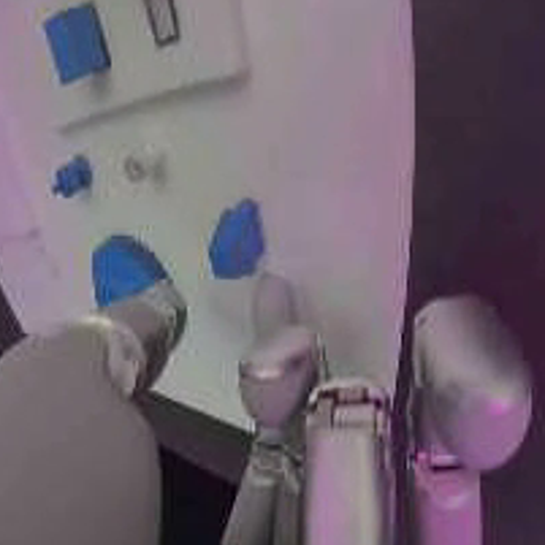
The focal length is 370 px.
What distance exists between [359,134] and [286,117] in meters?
0.025

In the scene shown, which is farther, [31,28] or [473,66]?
[31,28]

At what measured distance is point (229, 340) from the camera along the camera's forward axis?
189mm

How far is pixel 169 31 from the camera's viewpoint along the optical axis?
0.118 m

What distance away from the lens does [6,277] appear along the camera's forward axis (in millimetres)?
302

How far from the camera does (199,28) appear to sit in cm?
11.4

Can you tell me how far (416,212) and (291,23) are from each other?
6.2cm

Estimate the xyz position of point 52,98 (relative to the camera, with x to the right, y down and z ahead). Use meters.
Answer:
(-0.104, -0.074, 0.157)

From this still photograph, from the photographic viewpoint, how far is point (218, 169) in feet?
0.480

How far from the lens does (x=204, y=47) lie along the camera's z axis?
11.7cm

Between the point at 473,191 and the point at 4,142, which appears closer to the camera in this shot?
the point at 473,191

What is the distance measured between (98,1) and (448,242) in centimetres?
14.3

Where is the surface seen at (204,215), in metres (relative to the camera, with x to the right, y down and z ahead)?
(-0.029, -0.020, 0.160)

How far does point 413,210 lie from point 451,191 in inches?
0.54

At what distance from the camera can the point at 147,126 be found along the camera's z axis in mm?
150

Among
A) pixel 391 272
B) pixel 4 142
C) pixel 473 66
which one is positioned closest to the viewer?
pixel 473 66

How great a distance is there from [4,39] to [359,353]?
221 millimetres

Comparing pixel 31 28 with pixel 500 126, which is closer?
pixel 500 126

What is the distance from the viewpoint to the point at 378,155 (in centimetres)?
11.8

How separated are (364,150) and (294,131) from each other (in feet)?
0.079

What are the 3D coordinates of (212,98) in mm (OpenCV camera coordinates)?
(-20, -52, 133)

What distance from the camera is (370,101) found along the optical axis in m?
0.112

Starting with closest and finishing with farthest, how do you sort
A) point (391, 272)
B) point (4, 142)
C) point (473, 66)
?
point (473, 66) < point (391, 272) < point (4, 142)
